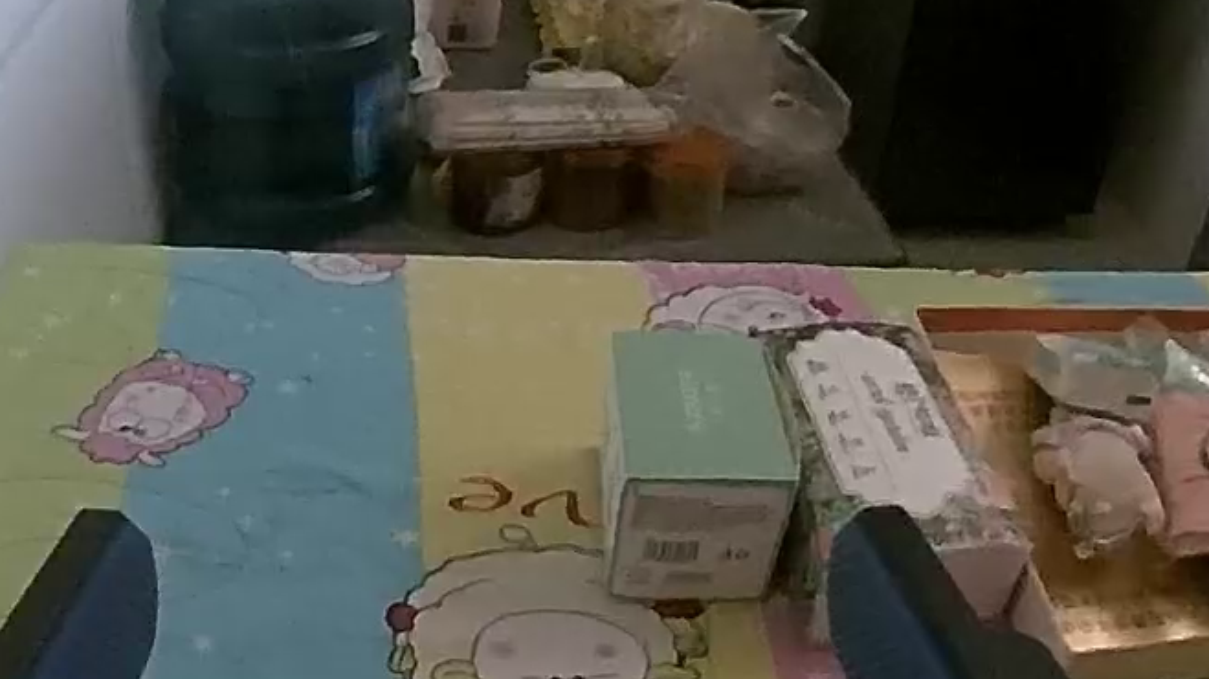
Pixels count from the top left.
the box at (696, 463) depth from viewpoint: 0.40 m.
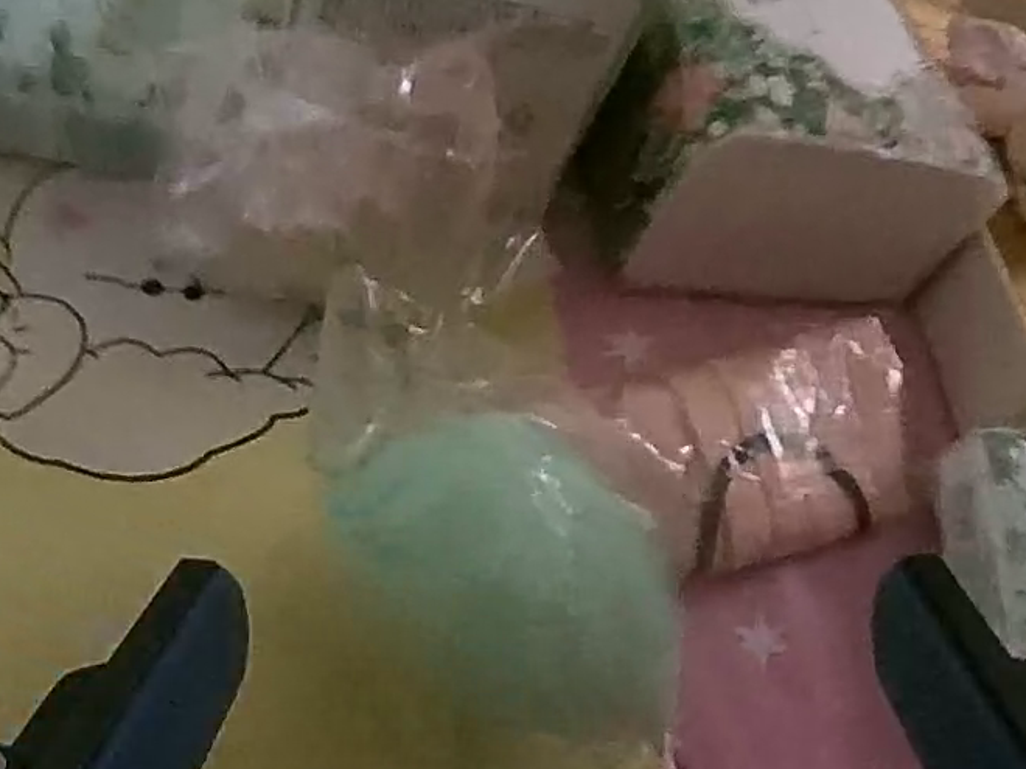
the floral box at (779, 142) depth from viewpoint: 0.17 m.
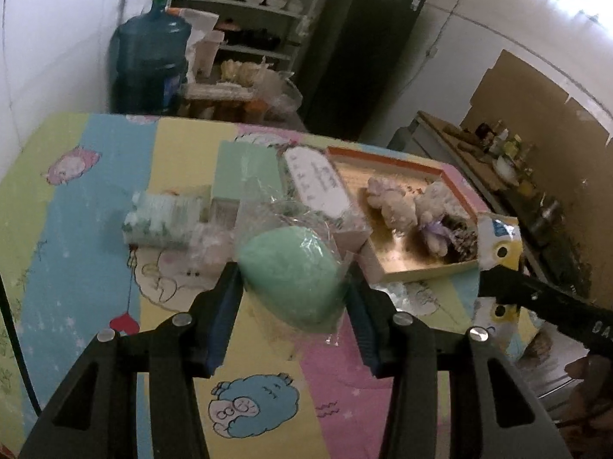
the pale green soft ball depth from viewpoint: 0.10 m.
